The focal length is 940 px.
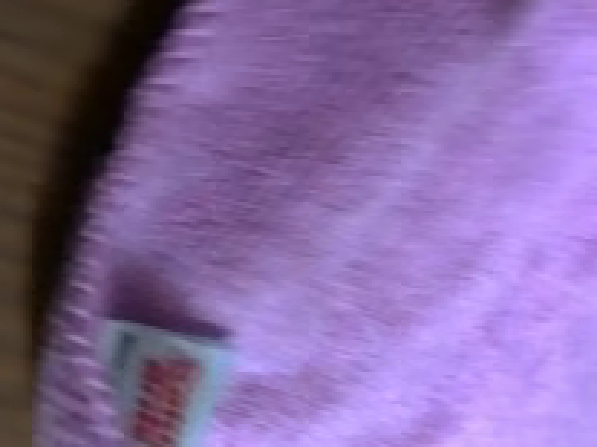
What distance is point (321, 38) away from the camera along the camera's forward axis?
12.5 cm

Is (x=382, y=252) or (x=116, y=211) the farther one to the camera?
(x=382, y=252)

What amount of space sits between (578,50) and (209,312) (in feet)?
0.248

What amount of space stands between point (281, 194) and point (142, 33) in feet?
0.117

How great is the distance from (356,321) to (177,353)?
0.040 meters

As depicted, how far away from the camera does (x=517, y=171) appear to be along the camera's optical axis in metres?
0.170

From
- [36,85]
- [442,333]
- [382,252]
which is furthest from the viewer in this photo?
[442,333]

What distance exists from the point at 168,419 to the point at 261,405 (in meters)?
0.022

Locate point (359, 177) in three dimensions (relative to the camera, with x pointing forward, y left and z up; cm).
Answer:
(14.3, -0.9, 0.7)

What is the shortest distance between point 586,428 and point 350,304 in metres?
0.146

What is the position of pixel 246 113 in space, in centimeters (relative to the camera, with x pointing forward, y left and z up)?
(12.3, 0.7, 1.4)

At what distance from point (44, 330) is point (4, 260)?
0.015 m

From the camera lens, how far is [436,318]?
0.182 m

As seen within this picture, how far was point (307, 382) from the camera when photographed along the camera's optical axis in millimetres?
166

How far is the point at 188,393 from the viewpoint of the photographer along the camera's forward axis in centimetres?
14.4

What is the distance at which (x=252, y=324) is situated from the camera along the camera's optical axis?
0.146 metres

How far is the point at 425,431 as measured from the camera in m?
0.207

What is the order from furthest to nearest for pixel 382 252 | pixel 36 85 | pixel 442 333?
pixel 442 333
pixel 382 252
pixel 36 85

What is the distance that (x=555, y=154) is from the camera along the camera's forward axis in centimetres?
17.6

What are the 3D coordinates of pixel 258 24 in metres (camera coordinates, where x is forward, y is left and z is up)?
(0.117, 0.005, 0.024)

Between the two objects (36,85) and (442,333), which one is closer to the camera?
(36,85)

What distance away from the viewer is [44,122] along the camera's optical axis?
10.5cm
